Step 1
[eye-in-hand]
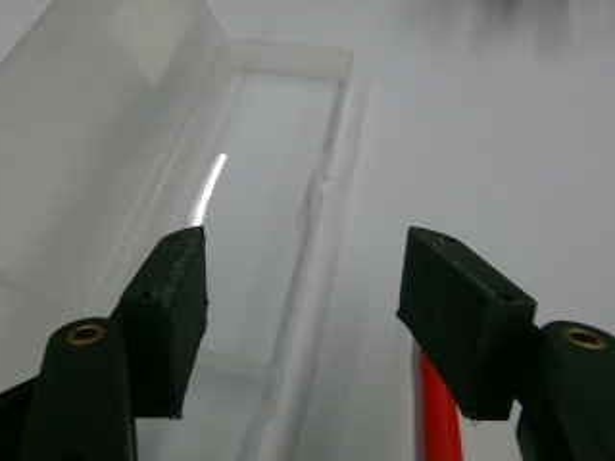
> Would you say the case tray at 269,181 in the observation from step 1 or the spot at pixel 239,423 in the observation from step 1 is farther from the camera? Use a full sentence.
For the case tray at 269,181 in the observation from step 1 versus the spot at pixel 239,423 in the observation from step 1, the deeper object is the case tray at 269,181 in the observation from step 1.
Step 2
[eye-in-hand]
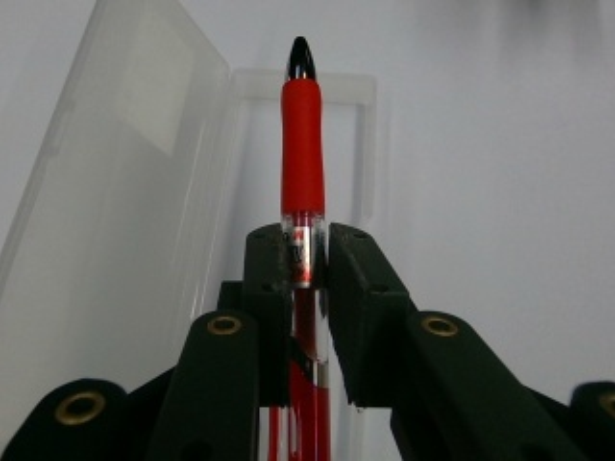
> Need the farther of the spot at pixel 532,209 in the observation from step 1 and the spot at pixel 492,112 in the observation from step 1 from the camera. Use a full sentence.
Of the spot at pixel 532,209 in the observation from step 1 and the spot at pixel 492,112 in the observation from step 1, the more distant from the viewpoint is the spot at pixel 492,112 in the observation from step 1.
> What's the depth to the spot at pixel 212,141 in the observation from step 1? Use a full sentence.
From the lens, the spot at pixel 212,141 in the observation from step 1 is about 0.219m away.
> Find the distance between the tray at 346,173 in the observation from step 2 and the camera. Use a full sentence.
The tray at 346,173 in the observation from step 2 appears at a camera distance of 0.208m.
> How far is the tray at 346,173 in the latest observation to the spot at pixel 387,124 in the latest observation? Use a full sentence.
The spot at pixel 387,124 in the latest observation lies at a distance from the tray at 346,173 in the latest observation of about 0.037m.
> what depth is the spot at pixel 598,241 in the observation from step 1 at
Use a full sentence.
In camera coordinates, the spot at pixel 598,241 in the observation from step 1 has a depth of 0.190m.
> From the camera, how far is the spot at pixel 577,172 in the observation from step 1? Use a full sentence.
From where the picture was taken, the spot at pixel 577,172 in the observation from step 1 is about 0.209m away.
